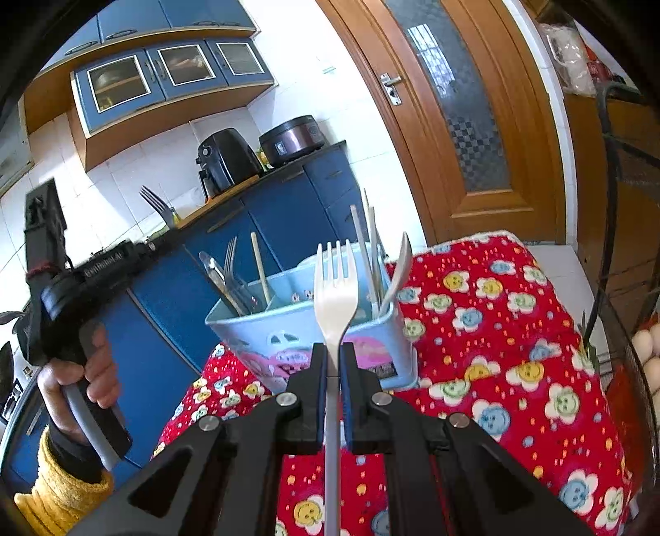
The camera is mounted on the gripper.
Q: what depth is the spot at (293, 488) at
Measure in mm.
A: Roughly 184mm.
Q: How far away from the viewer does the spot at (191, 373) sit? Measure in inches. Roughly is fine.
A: Roughly 25in.
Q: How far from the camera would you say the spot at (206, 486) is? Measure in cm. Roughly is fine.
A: Roughly 4cm.
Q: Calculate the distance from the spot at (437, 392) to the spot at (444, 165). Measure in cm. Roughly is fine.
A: Roughly 122cm.
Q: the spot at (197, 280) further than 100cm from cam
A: Nope.
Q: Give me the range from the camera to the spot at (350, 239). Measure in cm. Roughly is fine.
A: Roughly 129cm.
